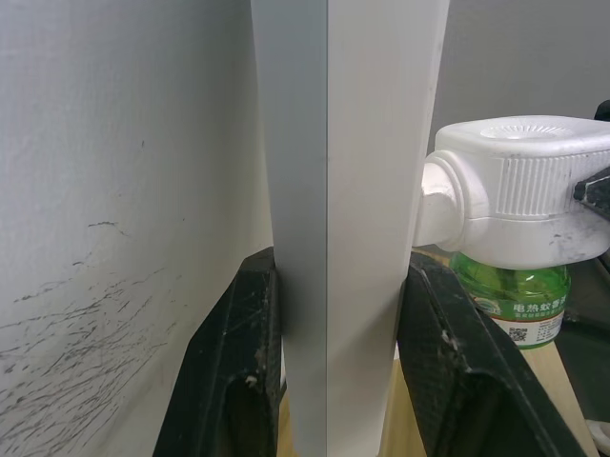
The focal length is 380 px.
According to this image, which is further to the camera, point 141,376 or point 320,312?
point 141,376

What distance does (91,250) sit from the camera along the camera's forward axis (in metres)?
0.084

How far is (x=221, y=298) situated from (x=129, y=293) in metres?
0.038

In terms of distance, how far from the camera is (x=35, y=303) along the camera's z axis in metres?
0.074

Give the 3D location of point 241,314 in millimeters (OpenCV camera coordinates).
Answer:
(-11, 16, 68)

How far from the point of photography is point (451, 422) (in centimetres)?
6.2

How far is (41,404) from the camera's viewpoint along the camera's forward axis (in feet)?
0.263

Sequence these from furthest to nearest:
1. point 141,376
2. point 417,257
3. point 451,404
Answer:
point 141,376, point 417,257, point 451,404

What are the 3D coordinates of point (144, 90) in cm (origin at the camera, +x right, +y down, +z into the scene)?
(-3.8, -3.2, 8.7)

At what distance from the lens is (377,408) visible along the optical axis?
0.328ft

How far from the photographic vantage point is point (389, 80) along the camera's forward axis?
6.0cm

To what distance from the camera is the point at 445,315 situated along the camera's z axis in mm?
65

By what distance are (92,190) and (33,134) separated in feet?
0.054

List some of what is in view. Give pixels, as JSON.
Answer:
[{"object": "green bottle", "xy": [510, 293]}]

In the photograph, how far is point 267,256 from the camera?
0.087 m

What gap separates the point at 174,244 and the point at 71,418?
0.160 feet

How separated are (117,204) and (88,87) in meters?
0.026
